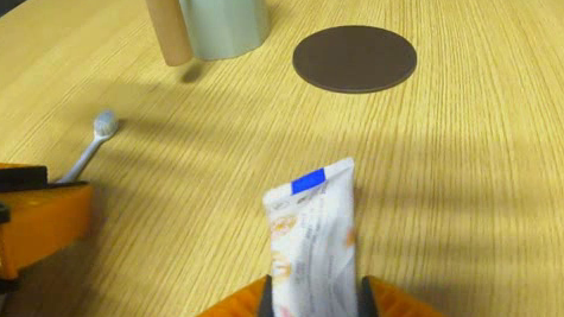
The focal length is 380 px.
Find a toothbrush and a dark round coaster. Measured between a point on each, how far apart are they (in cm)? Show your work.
Toothbrush: at (105, 122), depth ≈ 23.7 cm
Dark round coaster: at (348, 57), depth ≈ 28.1 cm
Difference across the image ≈ 18.0 cm
Depth difference = 28.1 − 23.7 = 4.4 cm
Distance = √(difference across the image² + depth difference²) = √(18.0² + 4.4²) = 18.5 cm
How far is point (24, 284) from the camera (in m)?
0.153
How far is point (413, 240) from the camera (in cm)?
16.8
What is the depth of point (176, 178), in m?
0.209
